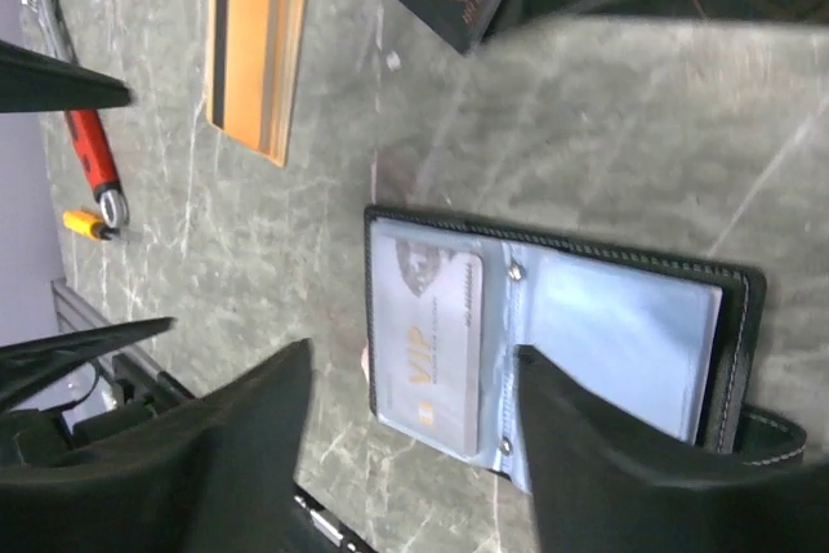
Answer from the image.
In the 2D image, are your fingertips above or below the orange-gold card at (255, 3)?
In the 2D image, the fingertips are below the orange-gold card at (255, 3).
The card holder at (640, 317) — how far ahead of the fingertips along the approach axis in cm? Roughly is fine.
The along-axis distance from the fingertips to the card holder at (640, 317) works out to 2 cm.
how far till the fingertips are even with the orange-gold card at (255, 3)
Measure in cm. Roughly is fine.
For the fingertips to be even with the orange-gold card at (255, 3), the arm must advance 19 cm.
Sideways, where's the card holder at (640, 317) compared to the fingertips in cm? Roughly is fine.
I need to move sideways to line up with the card holder at (640, 317), and the move is 7 cm right.
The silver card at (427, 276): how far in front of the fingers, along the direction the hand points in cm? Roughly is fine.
To be level with the silver card at (427, 276), the gripper must still advance 6 cm.
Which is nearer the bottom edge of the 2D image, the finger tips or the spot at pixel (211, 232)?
The finger tips are closer to the bottom edge than the spot at pixel (211, 232).
